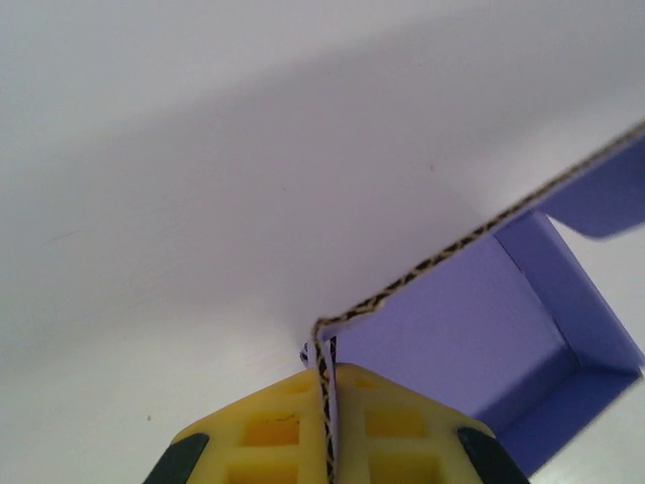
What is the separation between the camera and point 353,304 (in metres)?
0.241

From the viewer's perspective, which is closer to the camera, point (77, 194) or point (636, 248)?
point (77, 194)

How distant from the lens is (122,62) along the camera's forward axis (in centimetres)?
26.7

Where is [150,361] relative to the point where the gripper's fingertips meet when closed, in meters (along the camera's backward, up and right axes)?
(-0.123, -0.031, -0.095)

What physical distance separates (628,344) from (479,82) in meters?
0.206

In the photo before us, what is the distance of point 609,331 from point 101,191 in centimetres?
32.2

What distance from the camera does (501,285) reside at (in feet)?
0.833

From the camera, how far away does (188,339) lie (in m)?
0.222

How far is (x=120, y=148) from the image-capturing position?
0.249 meters

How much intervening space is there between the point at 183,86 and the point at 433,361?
0.241 meters

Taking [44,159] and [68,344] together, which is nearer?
[68,344]

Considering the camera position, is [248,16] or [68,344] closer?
[68,344]

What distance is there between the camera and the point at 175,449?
0.060m

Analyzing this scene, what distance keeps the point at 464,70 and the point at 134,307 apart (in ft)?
0.940

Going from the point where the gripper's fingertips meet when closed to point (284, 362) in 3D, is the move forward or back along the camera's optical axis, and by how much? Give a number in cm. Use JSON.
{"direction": "forward", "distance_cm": 13.2}

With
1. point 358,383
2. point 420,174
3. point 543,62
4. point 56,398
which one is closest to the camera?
point 358,383

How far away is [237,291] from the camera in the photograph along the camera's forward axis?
23.3cm

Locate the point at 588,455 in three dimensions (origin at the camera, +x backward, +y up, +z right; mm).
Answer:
(-231, -126, 159)

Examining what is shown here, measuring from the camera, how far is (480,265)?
255mm

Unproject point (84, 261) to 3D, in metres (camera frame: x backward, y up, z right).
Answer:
(-0.227, -0.011, -0.136)

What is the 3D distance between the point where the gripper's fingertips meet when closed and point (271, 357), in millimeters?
139

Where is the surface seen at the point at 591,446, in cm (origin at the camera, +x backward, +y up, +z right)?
(-23.3, -12.2, 16.2)

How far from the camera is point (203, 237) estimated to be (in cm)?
24.0

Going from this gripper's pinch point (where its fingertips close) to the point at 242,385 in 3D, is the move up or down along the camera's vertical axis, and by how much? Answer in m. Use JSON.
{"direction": "down", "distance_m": 0.045}

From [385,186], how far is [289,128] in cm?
7.6

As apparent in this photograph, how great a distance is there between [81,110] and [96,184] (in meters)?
0.054

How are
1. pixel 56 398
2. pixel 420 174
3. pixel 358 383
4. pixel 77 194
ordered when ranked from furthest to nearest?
pixel 420 174, pixel 77 194, pixel 56 398, pixel 358 383
